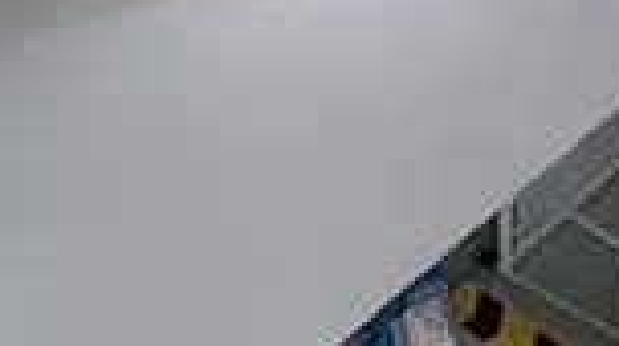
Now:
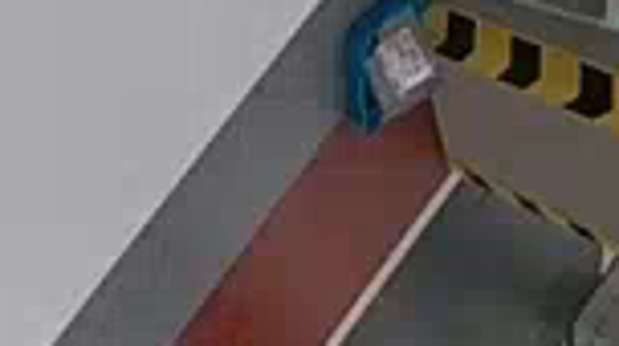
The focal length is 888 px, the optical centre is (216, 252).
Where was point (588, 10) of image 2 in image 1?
[613, 323]
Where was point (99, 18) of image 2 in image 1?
out of view
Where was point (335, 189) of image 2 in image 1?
out of view
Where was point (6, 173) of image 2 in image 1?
out of view
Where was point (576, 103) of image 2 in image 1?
out of view
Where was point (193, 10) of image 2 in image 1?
out of view
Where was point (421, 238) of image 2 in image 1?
out of view
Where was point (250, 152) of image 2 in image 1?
out of view
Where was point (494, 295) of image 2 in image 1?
out of view
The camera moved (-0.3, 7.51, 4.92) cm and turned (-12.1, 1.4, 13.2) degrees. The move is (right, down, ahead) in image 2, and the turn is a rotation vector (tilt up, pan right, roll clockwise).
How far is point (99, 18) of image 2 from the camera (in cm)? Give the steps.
Match in image 1: out of view, so can't triangulate
Estimated depth: about 39.2 cm
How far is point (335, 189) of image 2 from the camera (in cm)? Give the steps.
Match in image 1: out of view, so can't triangulate
Estimated depth: about 244.7 cm
